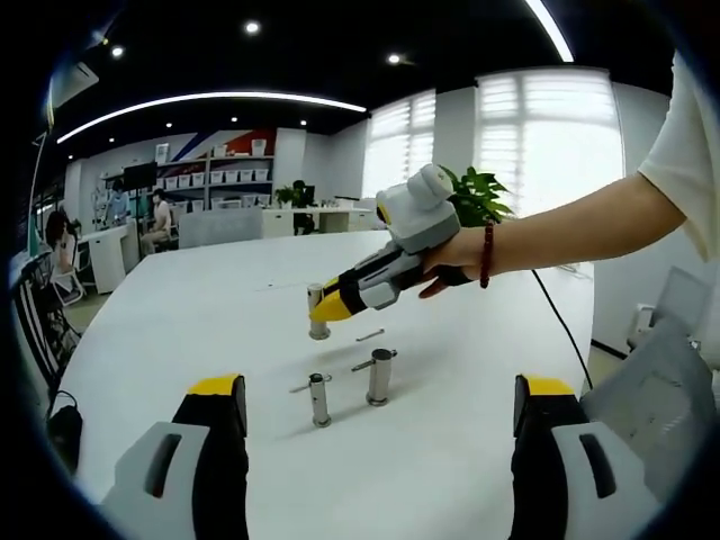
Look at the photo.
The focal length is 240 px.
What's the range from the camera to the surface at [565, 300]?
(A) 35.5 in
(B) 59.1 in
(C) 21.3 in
C
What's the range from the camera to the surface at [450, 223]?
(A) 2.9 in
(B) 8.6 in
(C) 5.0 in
B
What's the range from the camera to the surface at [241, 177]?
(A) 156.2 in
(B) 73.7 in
A
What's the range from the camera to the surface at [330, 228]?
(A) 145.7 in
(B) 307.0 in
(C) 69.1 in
A
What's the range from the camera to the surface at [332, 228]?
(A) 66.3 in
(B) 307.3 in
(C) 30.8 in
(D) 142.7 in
D
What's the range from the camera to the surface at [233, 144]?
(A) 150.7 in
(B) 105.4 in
A
